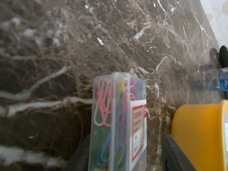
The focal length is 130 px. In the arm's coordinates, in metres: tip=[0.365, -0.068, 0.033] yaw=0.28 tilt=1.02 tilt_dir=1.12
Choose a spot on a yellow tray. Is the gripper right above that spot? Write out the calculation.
Yellow tray: pixel (199, 132)
Where the gripper would land: (127, 141)
Gap right in the picture ≈ 0.101 m
Gap up in the picture ≈ -0.009 m, ignoring height (the point only appears above the landing spot because of the viewpoint)
Picture right, in the arm's axes = (cos(yaw), sin(yaw)) = (cos(0.28), sin(0.28)) = (0.961, 0.276)
Picture up, in the arm's axes = (-sin(yaw), cos(yaw)) = (-0.276, 0.961)
Move = gap right × picture right + gap up × picture up = 0.101 × (0.961, 0.276) + (-0.009) × (-0.276, 0.961) = (0.100, 0.019) m
Target = tip + move = (0.365, -0.068) + (0.100, 0.019) = (0.465, -0.049) m
Distance to move = √(0.100² + 0.019²) = 0.102 m
Lined up (within 0.02 m)? 0.102 ≥ 0.02, so no
